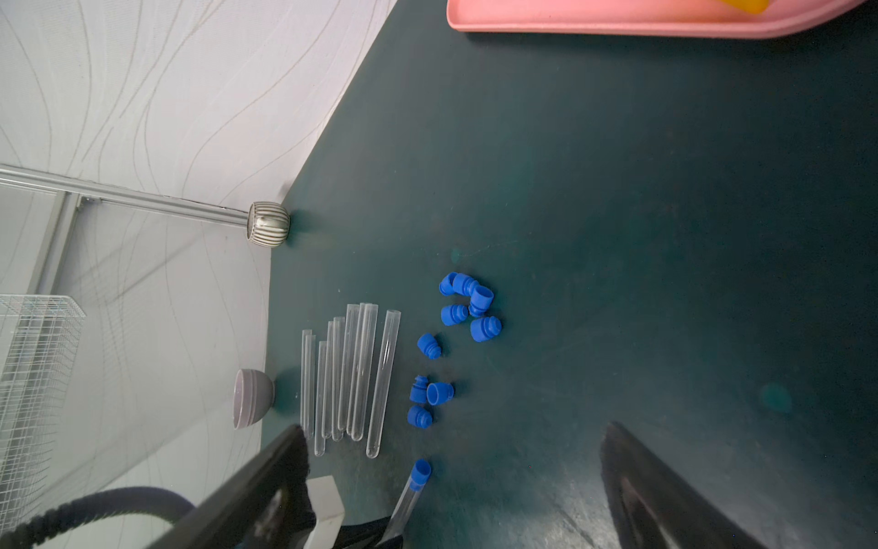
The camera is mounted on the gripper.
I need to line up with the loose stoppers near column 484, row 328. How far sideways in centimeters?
2.6 cm to the right
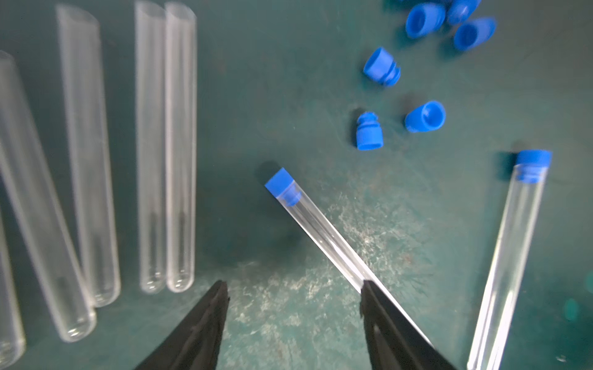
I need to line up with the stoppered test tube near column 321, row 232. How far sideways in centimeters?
1.7 cm to the right
